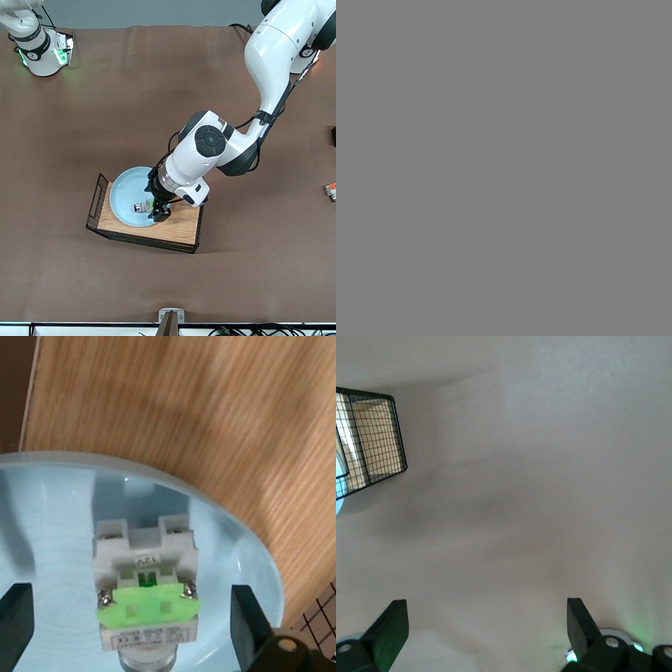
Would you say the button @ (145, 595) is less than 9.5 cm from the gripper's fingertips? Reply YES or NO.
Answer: YES
